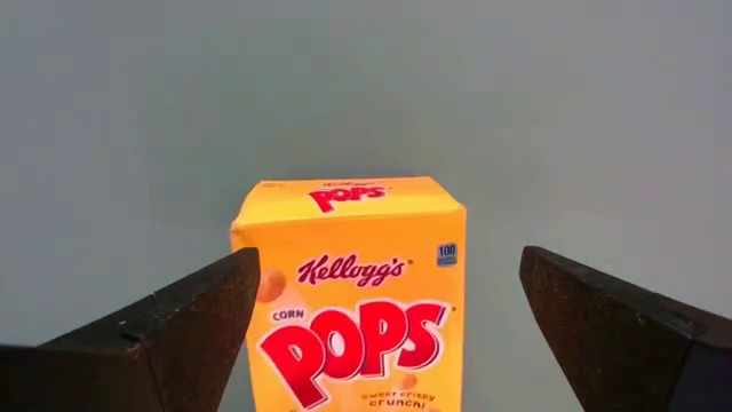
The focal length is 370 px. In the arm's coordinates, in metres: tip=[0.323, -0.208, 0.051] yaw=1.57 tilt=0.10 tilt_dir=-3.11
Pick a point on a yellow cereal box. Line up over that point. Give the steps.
Yellow cereal box: pixel (355, 333)
Spot straight below the gripper: (402, 271)
Offset right in the picture ≈ -0.014 m
Offset up in the picture ≈ -0.020 m
Picture right, in the arm's axes = (cos(yaw), sin(yaw)) = (cos(1.57), sin(1.57)) = (0.001, 1.000)
Picture up, in the arm's axes = (-sin(yaw), cos(yaw)) = (-1.000, 0.001)
Move = offset right × picture right + offset up × picture up = -0.014 × (0.001, 1.000) + (-0.020) × (-1.000, 0.001) = (0.020, -0.014) m
Target = tip + move = (0.323, -0.208) + (0.020, -0.014) = (0.343, -0.222) m
Distance to move = √(0.020² + (-0.014)²) = 0.024 m
Already lined up (within 0.02 m)? 0.024 ≥ 0.02, so no
